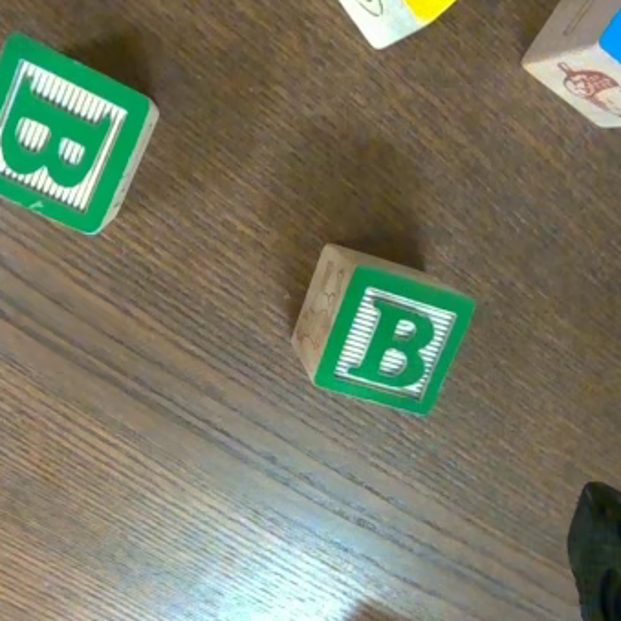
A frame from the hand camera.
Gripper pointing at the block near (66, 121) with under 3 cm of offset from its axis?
No
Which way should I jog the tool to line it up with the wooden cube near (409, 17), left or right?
right
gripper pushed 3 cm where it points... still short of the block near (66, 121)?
Yes
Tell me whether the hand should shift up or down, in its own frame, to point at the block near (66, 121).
up
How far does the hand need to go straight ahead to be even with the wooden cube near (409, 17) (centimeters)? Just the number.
6.3
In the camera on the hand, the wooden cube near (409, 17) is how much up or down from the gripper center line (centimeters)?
up by 7.5
